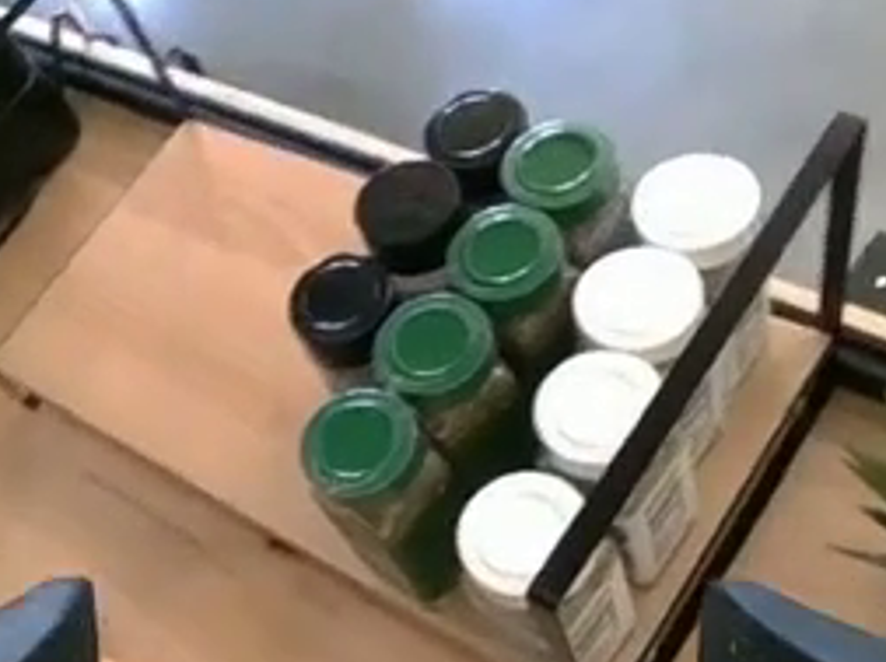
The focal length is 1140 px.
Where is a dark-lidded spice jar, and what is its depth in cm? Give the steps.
Pixel: (506, 267)
Edges: (488, 311), (566, 253)
Size in pixels = sqrt((566 - 488)^2 + (311 - 253)^2) = 97 px
True size ≈ 3.7 cm
Distance from the camera = focal length * true size / size in pixels = 1140 * 3.7 / 97 = 43.5 cm
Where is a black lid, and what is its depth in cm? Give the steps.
Pixel: (411, 194)
Edges: (358, 217), (460, 217)
Size in pixels = 460 - 358 = 102 px
True size ≈ 4.2 cm
Distance from the camera = focal length * true size / size in pixels = 1140 * 4.2 / 102 = 46.9 cm
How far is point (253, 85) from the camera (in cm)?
202.2
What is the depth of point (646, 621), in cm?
44.3
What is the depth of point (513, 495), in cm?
38.1
